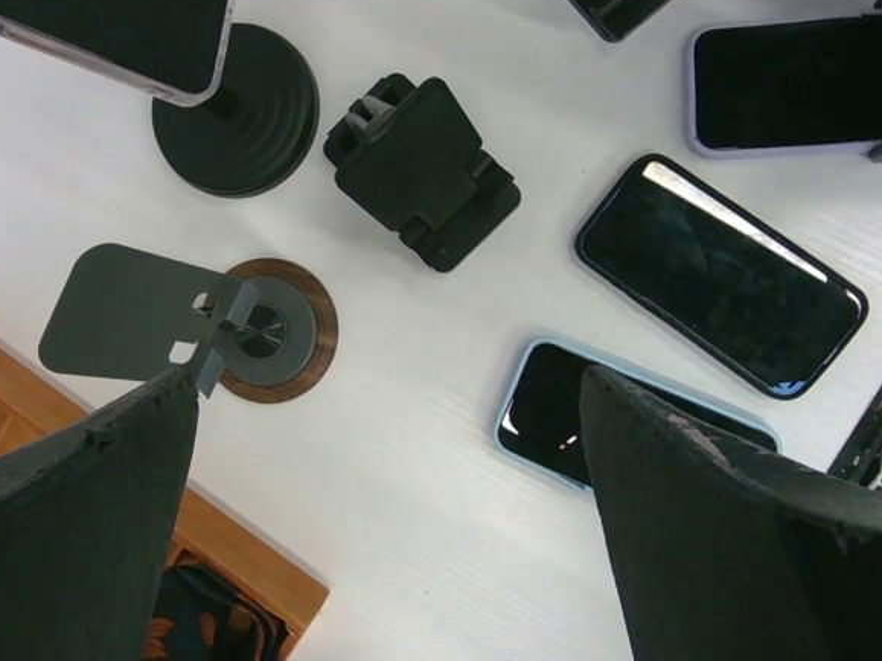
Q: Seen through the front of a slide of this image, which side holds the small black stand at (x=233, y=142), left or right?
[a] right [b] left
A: [b] left
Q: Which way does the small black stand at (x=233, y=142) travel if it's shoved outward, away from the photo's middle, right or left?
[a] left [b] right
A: [a] left
